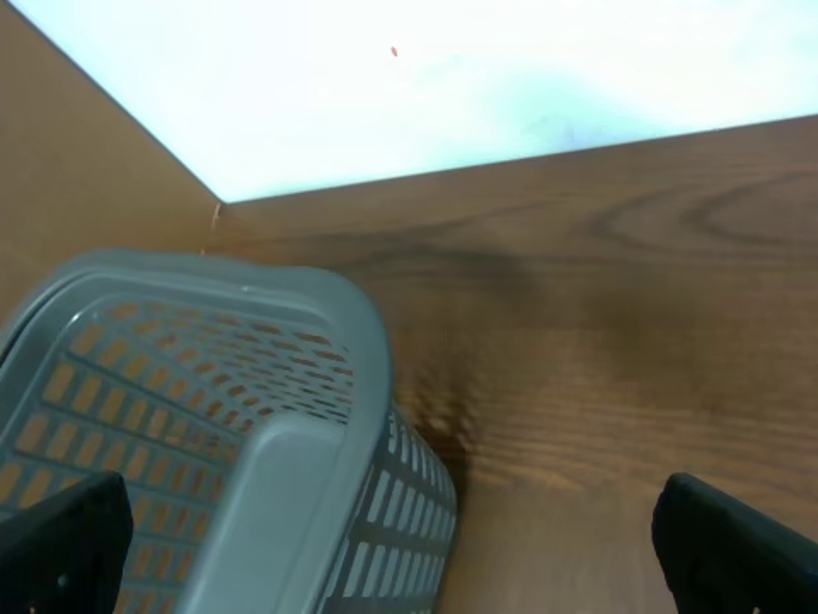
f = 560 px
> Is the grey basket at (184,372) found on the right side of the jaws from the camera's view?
no
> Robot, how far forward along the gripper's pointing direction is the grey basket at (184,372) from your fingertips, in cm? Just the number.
32.7
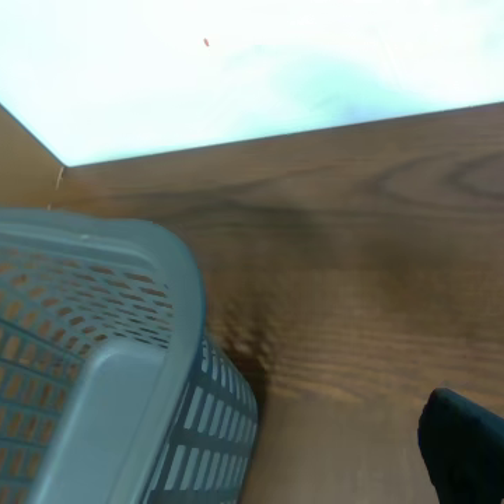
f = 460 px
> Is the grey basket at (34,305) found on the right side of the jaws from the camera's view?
no
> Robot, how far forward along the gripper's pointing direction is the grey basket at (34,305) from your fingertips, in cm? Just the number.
32.7
